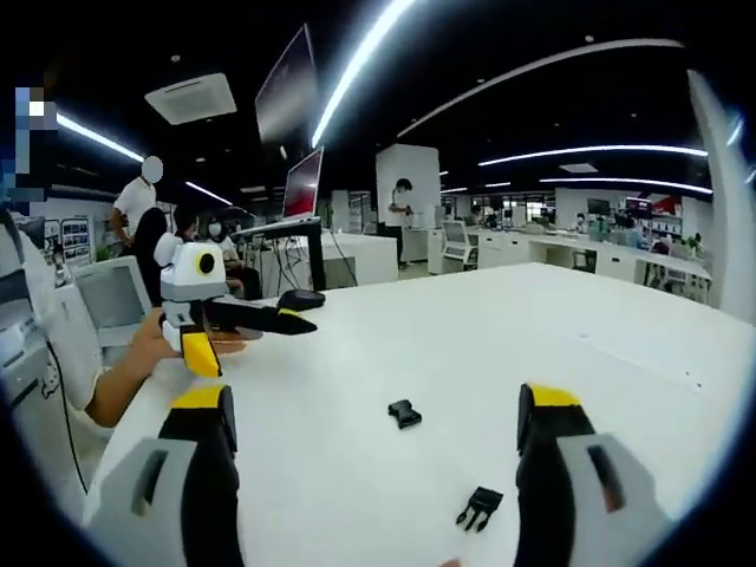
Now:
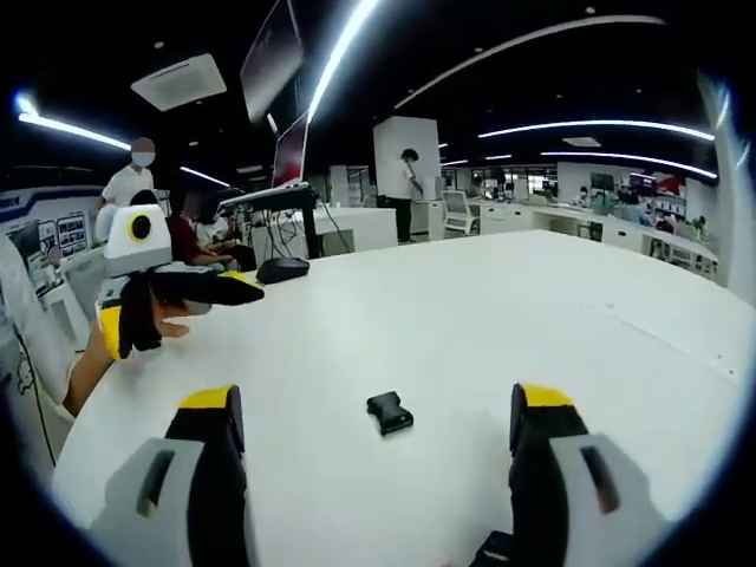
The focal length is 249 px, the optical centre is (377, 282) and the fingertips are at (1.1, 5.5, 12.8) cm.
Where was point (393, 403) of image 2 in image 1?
[406, 407]
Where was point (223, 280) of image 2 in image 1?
[282, 316]
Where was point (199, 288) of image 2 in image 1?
[257, 320]
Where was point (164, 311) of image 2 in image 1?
[215, 334]
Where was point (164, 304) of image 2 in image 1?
[216, 329]
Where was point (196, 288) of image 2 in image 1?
[254, 319]
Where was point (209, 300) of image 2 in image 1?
[264, 329]
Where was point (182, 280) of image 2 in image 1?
[238, 311]
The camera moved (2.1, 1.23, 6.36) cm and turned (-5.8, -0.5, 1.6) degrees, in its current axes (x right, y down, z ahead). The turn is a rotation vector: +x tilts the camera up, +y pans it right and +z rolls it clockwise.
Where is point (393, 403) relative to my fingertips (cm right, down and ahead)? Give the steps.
In image 1: (406, 407)
Lens distortion: too large to triangulate
Depth ≈ 14.0 cm
Right of the camera ≈ 1.0 cm
Down from the camera ≈ 7.4 cm
Offset = (right, down, depth) - fingertips = (1.0, 7.4, 14.0) - (1.1, 5.5, 12.8) = (-0.1, 1.9, 1.2) cm
Between the fingers? no
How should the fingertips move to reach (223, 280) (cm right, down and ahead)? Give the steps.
In image 1: (282, 316)
Lens distortion: too large to triangulate
Depth ≈ 18.7 cm
Right of the camera ≈ -13.3 cm
Down from the camera ≈ -0.2 cm
Offset = (right, down, depth) - fingertips = (-13.3, -0.2, 18.7) - (1.1, 5.5, 12.8) = (-14.4, -5.7, 5.9) cm
Between the fingers? no
